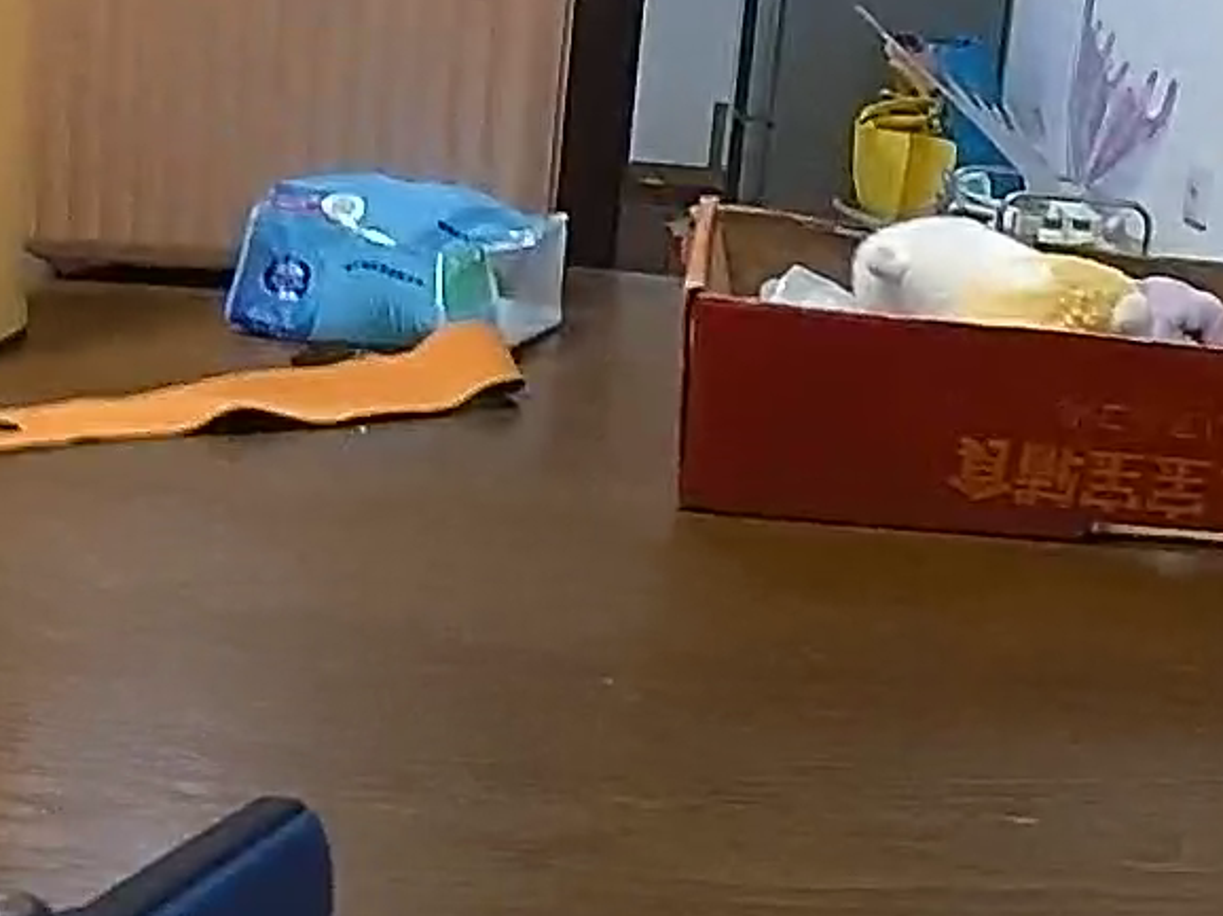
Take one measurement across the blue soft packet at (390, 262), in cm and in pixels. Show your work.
Real size ≈ 14.7 cm
Opposite edges: (238, 251), (560, 276)
Apparent size = √((560 - 238)² + (276 - 251)²) = 323 px
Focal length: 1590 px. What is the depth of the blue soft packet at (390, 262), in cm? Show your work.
Distance = focal length × real size / apparent size = 1590 × 14.7 / 323 = 72.4 cm
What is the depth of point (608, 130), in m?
4.961
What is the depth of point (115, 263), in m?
0.754
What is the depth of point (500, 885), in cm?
28.0
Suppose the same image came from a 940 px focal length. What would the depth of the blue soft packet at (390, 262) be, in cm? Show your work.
Distance = focal length × real size / apparent size = 940 × 14.7 / 323 = 42.8 cm
